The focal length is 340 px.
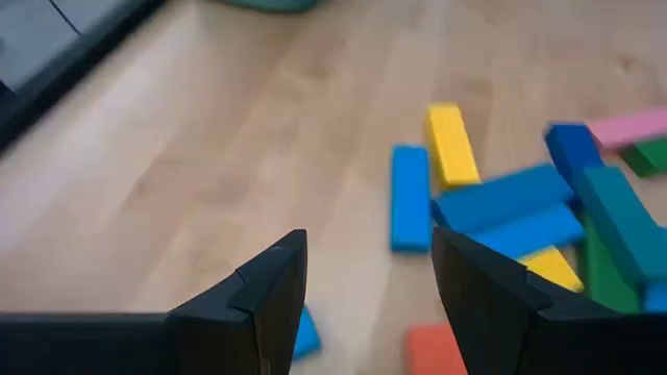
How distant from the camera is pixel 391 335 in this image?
0.186m

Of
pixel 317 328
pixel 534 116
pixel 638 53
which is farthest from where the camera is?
pixel 638 53

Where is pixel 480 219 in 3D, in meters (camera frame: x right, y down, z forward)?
(0.090, 0.018, 0.209)

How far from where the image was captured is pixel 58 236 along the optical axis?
8.58 inches

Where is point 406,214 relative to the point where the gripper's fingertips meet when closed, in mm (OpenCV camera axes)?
(34, -5, 101)

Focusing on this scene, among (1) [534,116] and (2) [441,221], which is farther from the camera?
(1) [534,116]

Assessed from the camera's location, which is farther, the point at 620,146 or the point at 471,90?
the point at 471,90

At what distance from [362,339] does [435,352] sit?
0.044 metres

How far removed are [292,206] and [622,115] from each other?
0.913ft

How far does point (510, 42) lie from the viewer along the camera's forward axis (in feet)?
1.071

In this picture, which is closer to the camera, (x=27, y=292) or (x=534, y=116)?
(x=27, y=292)

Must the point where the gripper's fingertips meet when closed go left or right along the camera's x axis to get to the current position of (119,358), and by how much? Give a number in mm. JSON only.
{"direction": "left", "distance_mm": 33}

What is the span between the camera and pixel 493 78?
0.981 ft

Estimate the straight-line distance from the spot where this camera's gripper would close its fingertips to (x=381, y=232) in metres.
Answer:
0.112

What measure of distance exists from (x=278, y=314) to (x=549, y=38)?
1.261ft

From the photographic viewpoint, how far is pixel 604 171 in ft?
0.690

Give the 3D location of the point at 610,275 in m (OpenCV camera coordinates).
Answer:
(0.154, 0.048, 0.188)

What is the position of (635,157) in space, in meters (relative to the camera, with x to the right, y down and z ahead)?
(0.215, -0.024, 0.240)

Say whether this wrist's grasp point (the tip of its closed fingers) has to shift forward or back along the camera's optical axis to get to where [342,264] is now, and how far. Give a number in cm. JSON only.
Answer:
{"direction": "forward", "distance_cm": 9.9}

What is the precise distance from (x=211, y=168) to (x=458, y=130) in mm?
184

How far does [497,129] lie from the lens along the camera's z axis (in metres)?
0.266

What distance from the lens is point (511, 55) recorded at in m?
0.316

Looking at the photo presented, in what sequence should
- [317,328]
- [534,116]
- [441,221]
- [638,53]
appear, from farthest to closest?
[638,53]
[534,116]
[441,221]
[317,328]

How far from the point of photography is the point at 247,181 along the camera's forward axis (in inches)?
9.50

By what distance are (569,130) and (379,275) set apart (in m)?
0.178

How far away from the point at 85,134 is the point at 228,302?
0.910 feet

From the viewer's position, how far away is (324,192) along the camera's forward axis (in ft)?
0.775
